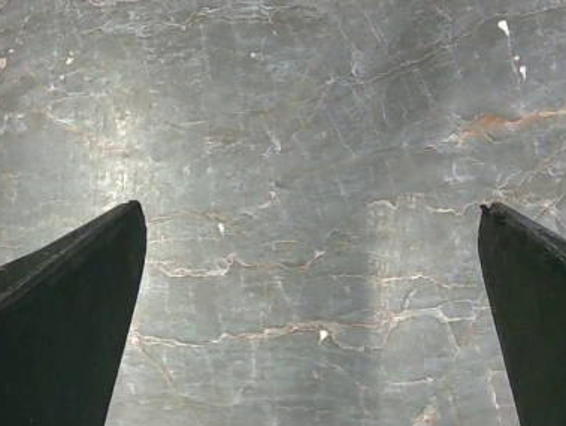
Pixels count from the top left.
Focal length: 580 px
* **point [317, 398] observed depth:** 33 centimetres.
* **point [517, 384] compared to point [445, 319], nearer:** Point [517, 384].
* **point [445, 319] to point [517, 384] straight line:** 19 centimetres.
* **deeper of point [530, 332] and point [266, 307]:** Point [266, 307].
